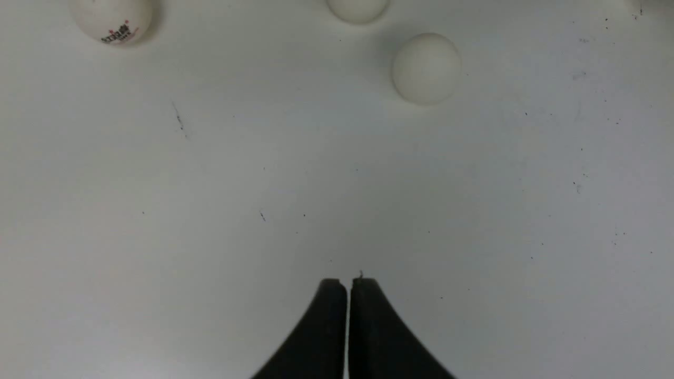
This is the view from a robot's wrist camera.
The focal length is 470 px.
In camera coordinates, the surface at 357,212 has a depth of 27.2 centimeters.
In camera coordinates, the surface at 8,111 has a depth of 24.9 centimeters.
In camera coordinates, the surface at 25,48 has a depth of 25.9 centimeters.
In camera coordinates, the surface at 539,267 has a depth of 28.6 centimeters.
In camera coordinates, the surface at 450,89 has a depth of 28.2 centimeters.
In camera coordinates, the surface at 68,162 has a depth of 24.8 centimeters.
